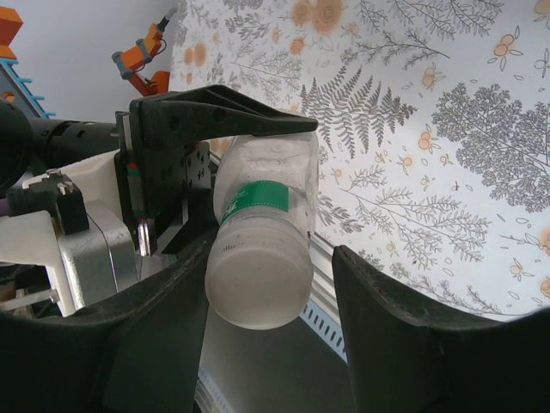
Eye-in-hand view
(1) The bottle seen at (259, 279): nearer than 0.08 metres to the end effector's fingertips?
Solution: yep
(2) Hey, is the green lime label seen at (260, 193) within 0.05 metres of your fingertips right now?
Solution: yep
